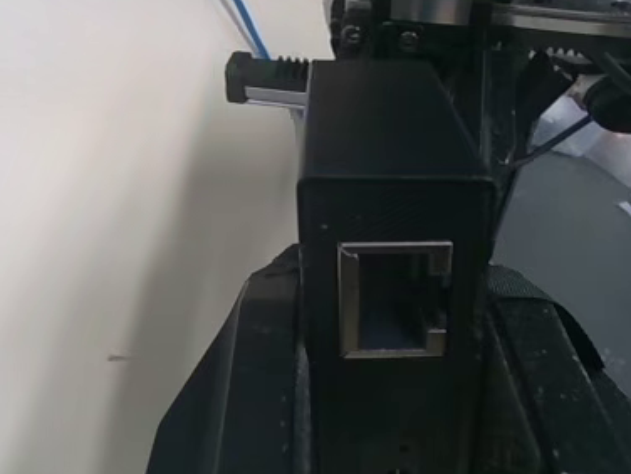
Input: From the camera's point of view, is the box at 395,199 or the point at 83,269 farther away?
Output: The point at 83,269.
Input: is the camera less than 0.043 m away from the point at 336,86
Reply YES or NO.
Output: NO.
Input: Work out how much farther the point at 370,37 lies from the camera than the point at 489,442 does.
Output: Around 0.09 m.
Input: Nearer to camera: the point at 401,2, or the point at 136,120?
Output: The point at 401,2.
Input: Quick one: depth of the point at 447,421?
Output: Around 0.08 m.
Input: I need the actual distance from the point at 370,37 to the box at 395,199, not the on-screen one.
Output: Around 0.10 m.
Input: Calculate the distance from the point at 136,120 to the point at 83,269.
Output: Around 0.10 m.
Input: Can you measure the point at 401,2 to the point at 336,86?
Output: Around 0.07 m.
